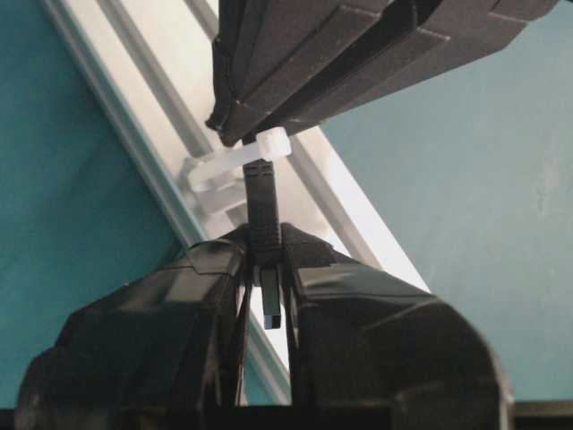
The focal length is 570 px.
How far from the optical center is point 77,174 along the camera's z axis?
7.86 inches

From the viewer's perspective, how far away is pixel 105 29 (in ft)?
0.626

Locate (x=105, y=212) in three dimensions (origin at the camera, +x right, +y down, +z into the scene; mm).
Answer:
(-59, 0, 197)

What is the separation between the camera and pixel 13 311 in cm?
17.8

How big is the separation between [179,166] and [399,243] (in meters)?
0.092

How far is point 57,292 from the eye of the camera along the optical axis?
0.601 feet

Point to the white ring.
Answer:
(268, 149)

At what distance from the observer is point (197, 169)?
0.157 meters

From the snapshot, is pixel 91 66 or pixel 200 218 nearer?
pixel 200 218

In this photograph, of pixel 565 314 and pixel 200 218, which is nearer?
pixel 200 218

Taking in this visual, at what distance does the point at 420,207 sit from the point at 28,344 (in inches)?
5.91

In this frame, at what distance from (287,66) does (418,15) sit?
0.025 meters

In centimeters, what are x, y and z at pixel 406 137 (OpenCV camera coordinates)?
(5.5, -3.1, 23.9)

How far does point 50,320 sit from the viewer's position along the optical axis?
7.07 inches

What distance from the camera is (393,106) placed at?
0.243 meters

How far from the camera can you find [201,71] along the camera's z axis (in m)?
0.193

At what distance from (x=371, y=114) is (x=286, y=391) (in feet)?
0.395

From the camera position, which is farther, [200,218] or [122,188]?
[122,188]

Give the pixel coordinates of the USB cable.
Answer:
(262,201)
